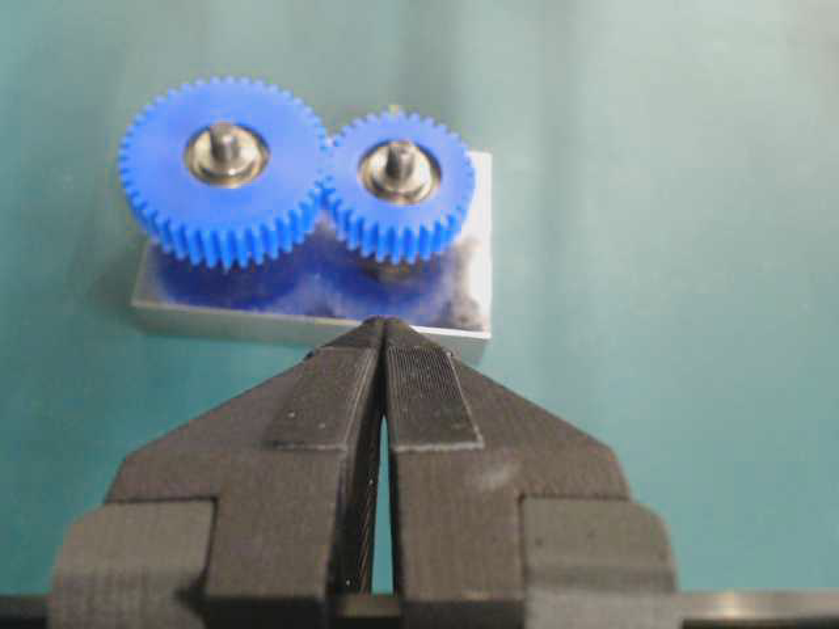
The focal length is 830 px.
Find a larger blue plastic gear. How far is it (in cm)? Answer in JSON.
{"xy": [220, 169], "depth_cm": 31.9}
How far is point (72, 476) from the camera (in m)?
0.321
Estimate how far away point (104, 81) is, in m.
0.425
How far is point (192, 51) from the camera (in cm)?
44.1
